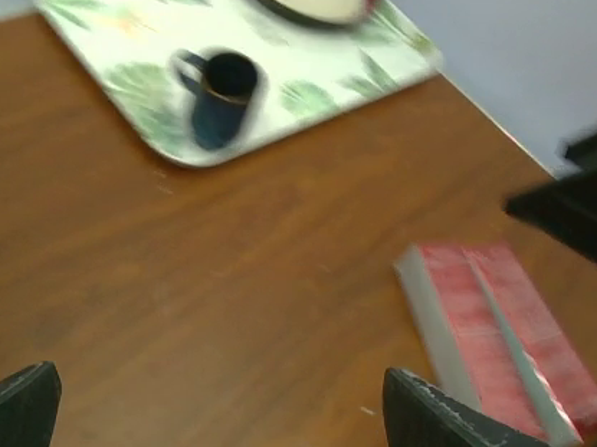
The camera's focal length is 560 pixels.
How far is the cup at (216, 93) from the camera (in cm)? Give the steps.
Actual size ~ 8.7 cm
Opposite edges: (216, 53), (216, 148)
Apparent size = 148 - 53 = 95 px
Distance from the camera = focal length * actual size / apparent size = 560 * 8.7 / 95 = 51.3 cm
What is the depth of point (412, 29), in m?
0.76
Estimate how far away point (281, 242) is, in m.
0.54
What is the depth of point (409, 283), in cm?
53.8
